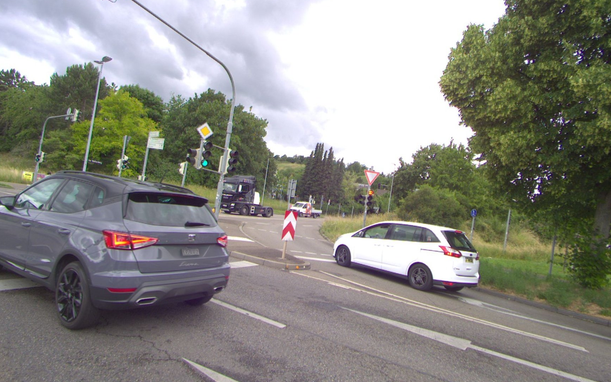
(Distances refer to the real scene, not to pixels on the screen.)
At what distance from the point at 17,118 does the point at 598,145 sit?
63.3 meters

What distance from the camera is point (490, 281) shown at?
423 inches

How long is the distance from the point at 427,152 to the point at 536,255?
71.7ft

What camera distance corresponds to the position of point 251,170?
63.2 m

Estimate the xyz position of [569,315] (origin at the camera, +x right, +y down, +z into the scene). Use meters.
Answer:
(6.63, 3.01, 8.53)

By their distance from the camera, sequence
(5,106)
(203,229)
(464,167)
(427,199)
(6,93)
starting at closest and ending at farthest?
(203,229) < (427,199) < (464,167) < (6,93) < (5,106)

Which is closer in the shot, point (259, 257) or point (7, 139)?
point (259, 257)

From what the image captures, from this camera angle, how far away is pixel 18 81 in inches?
2285

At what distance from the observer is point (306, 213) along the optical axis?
54.0m

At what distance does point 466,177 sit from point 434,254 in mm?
31536

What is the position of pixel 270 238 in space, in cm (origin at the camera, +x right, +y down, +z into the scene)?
(-162, 212, 1620)

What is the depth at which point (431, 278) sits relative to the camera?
828 centimetres

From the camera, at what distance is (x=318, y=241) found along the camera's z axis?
19.5 m

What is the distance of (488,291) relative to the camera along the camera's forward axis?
10118 mm

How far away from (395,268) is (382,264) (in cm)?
45

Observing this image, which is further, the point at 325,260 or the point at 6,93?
the point at 6,93

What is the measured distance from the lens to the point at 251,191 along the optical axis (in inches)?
1351

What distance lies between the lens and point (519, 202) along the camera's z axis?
39.3 ft

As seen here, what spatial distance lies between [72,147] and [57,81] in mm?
8547

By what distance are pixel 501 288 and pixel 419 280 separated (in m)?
3.61

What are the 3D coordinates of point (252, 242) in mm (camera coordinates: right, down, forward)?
(-1937, 1813, 12796)

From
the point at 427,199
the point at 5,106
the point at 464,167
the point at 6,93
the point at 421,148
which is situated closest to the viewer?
the point at 427,199

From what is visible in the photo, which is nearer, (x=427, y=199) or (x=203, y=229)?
(x=203, y=229)
